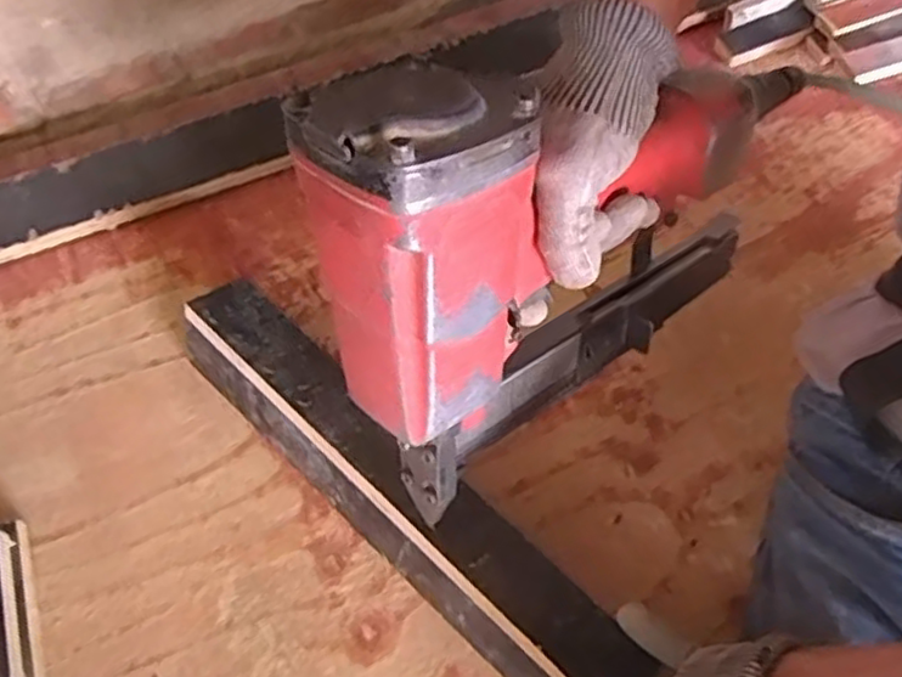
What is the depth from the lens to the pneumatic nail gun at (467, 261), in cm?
40.2
